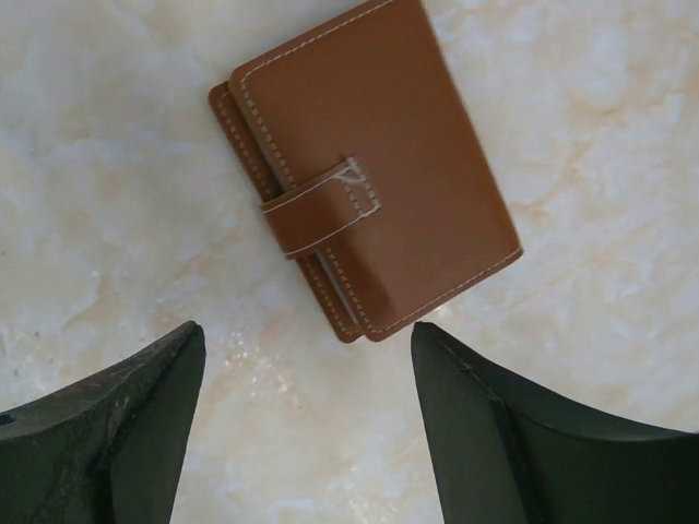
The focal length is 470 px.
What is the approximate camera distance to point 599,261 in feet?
0.683

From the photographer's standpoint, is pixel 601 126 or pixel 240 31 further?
pixel 601 126

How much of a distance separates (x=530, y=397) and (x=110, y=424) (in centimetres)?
7.5

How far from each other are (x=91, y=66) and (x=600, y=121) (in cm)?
19.2

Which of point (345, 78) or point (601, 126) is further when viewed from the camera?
point (601, 126)

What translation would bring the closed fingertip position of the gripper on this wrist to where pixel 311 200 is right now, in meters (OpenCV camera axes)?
(0.000, -0.042, 0.008)

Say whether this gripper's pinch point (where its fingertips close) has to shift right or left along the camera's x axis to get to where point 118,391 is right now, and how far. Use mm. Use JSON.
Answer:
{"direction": "left", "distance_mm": 32}

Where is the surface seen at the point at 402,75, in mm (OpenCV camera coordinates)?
(17, -62, 159)

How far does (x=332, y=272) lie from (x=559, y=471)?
0.354 feet

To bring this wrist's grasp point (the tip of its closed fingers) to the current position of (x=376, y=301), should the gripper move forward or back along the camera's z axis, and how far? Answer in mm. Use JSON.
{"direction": "forward", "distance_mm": 21}

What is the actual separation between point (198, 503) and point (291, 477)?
4.2 centimetres

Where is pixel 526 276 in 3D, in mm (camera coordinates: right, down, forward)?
(75, 6, 203)

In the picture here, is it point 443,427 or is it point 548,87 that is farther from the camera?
point 548,87

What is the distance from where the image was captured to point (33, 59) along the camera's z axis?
0.150m

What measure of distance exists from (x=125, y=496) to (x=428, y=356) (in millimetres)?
80

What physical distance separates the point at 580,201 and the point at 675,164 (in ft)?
0.145

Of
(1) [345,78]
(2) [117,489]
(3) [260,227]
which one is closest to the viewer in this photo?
(2) [117,489]

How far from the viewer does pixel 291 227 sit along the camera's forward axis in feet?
0.515

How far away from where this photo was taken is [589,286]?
0.210 m

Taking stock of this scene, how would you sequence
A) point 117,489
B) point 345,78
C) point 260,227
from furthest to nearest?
point 260,227 → point 345,78 → point 117,489

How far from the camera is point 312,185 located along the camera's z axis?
15.5 cm

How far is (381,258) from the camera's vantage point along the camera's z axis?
0.167m

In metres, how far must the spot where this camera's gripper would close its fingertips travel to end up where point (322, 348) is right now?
0.047

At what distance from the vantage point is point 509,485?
7.8cm

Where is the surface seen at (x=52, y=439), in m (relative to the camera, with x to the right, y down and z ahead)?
(-0.041, 0.025, 0.062)

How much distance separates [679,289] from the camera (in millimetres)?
219

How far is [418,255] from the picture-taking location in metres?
0.170
